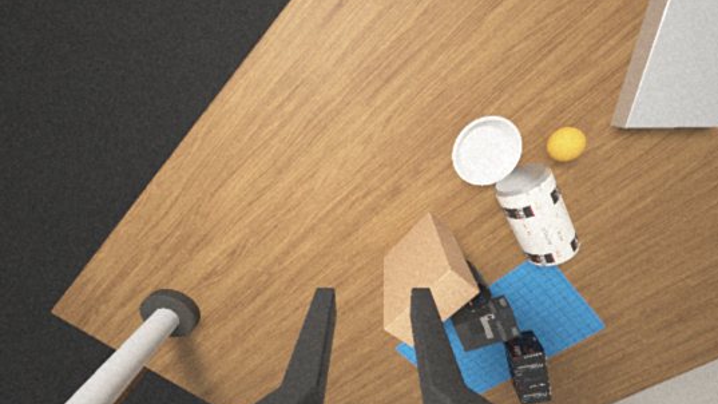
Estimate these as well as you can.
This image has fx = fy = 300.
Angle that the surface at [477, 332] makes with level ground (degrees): 0
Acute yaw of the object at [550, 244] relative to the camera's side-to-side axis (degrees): 56
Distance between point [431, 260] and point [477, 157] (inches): 6.1
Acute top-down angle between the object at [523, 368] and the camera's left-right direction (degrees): 70
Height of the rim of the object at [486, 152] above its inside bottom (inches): 0.5
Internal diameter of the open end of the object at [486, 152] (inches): 3.0
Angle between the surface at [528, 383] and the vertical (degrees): 90
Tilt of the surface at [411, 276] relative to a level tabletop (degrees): 90
